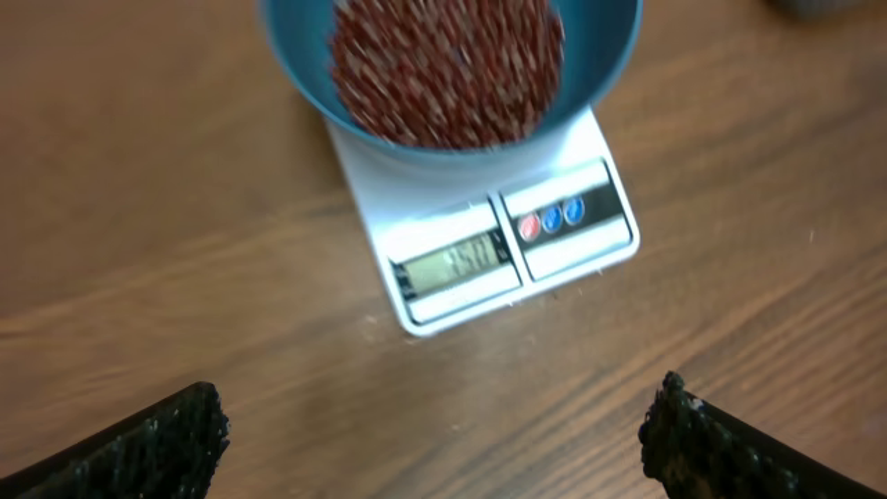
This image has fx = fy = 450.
<question>Could you work out how the display located at [458, 262] must move to reach the scale located at [494, 228], in terms of the camera's left/right, up/down and forward/back? [cm] A rough figure will do. Use signs: + is right and down and forward.</question>
<answer>[2, -2, 0]</answer>
<question>Suppose the fingers open to 4 centimetres. Is the display located at [458, 262] too wide to slip between them? (Y/N)</question>
<answer>N</answer>
